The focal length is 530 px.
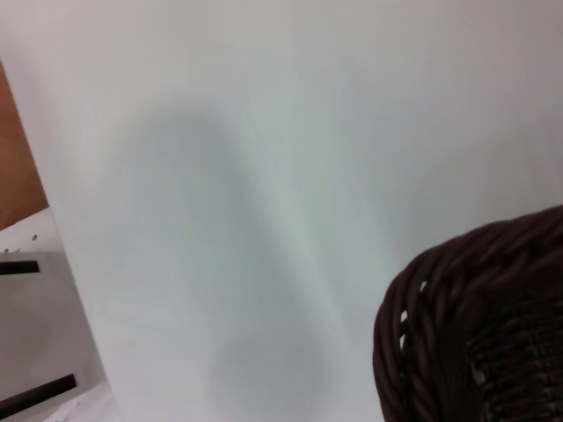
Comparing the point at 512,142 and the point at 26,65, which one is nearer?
the point at 512,142

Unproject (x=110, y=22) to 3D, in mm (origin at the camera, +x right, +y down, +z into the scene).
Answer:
(-93, -100, 283)

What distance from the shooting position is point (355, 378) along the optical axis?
245mm

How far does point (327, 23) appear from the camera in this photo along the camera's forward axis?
0.257 m

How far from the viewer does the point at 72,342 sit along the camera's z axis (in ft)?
2.380

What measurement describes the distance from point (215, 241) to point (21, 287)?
556 mm

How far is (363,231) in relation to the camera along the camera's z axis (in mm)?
248

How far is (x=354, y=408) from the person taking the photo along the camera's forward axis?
245mm

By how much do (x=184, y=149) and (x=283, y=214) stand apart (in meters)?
0.062

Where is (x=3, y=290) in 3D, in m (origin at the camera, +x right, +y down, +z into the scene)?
(-0.363, 0.100, 0.686)

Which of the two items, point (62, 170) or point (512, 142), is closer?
point (512, 142)

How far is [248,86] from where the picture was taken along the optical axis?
264mm

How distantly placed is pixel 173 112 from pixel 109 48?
5.1cm

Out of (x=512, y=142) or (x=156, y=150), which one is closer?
(x=512, y=142)

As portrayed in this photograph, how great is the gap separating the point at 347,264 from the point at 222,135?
89mm

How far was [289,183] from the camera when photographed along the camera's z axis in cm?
25.7

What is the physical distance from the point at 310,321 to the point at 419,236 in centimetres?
6.4

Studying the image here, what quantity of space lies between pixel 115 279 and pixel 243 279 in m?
0.069

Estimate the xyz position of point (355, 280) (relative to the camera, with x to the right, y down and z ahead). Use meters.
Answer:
(0.032, 0.032, 0.248)

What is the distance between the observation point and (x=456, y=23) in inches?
9.62

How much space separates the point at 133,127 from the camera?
10.91 inches
